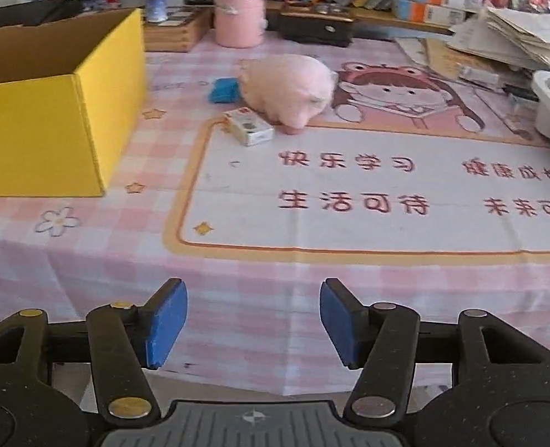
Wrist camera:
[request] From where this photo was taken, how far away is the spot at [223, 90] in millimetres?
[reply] 471 millimetres
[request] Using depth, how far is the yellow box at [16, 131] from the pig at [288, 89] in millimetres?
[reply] 262 millimetres
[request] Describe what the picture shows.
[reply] A gripper's open black and blue fingers face a table with a pink checked, cartoon-printed cover, with a yellow box at the left and a round pink object and assorted clutter toward the back.
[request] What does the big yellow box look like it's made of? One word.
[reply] cardboard
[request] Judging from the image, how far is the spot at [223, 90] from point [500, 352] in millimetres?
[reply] 448 millimetres
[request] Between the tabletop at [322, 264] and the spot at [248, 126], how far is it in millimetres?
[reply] 181 millimetres
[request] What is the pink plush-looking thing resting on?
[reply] the printed table covering
